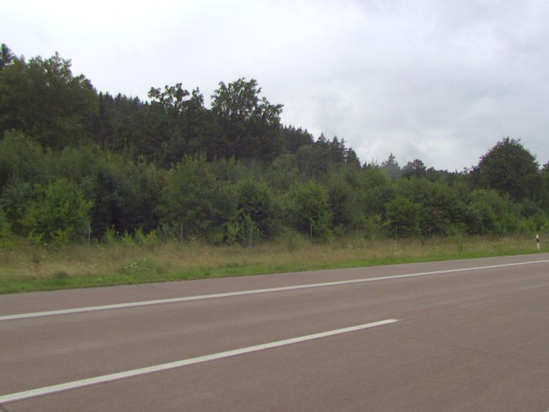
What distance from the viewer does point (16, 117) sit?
56.8 meters

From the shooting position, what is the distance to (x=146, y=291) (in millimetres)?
10830

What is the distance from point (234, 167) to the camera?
152 feet

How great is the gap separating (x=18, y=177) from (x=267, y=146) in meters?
49.0

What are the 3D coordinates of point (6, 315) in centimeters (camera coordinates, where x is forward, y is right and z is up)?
(770, -424, -166)

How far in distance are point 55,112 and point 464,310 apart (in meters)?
60.1

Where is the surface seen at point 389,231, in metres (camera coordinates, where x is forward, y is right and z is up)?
(44.59, 9.91, -2.16)

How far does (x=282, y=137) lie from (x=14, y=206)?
50534 mm

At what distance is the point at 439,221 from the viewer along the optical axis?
4971 centimetres

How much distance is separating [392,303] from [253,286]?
349 centimetres

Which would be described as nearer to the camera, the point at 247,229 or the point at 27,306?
the point at 27,306

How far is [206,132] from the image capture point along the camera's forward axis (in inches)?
2653

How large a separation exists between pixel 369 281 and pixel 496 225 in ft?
155

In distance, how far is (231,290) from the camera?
11219 mm

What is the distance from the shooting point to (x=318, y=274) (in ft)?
49.6

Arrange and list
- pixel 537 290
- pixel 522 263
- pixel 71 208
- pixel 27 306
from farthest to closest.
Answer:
pixel 71 208 → pixel 522 263 → pixel 537 290 → pixel 27 306

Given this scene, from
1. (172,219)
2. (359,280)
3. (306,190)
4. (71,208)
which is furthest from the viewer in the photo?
(306,190)

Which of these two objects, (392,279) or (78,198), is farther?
(78,198)

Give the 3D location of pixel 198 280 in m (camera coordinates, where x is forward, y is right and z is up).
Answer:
(12.99, -1.99, -1.86)

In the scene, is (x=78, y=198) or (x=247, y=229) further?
(x=247, y=229)

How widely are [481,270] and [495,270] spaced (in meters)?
0.43

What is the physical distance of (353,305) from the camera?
944cm

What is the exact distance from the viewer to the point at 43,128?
214ft
